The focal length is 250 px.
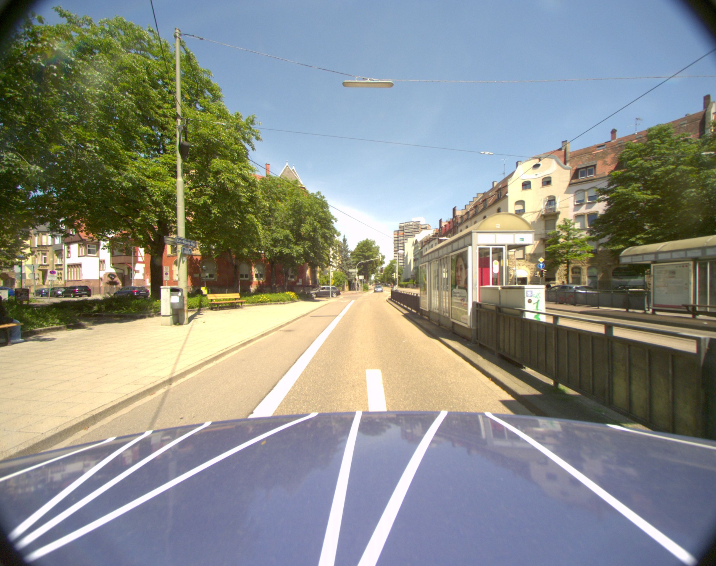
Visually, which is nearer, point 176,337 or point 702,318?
point 176,337

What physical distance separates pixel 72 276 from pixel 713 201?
76.8m

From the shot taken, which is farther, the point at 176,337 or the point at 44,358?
the point at 176,337

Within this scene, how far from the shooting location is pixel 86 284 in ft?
134

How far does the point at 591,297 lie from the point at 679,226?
37.4 feet

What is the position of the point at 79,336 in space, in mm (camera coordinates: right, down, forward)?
(-7958, 1435, 7138)

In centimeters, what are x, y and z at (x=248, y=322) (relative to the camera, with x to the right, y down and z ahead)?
(-459, 153, 1038)

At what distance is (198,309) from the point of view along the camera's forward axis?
1271 centimetres

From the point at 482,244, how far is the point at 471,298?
1.22 m

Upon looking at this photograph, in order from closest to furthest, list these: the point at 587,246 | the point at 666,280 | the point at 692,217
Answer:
the point at 666,280 < the point at 692,217 < the point at 587,246

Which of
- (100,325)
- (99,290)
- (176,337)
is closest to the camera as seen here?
(176,337)

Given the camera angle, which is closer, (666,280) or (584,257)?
(666,280)

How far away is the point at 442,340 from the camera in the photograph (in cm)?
688

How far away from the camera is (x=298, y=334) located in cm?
845

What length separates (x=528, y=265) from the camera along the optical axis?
37.6m

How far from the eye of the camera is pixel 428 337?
24.7 feet

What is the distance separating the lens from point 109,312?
36.2 feet

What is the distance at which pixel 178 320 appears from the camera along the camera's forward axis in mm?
8536

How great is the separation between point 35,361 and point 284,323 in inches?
251

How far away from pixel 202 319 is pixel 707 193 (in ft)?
92.7

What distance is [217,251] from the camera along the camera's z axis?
2851 cm

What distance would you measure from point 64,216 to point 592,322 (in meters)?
24.6

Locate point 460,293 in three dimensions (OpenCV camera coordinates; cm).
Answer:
(249, 18, 620)
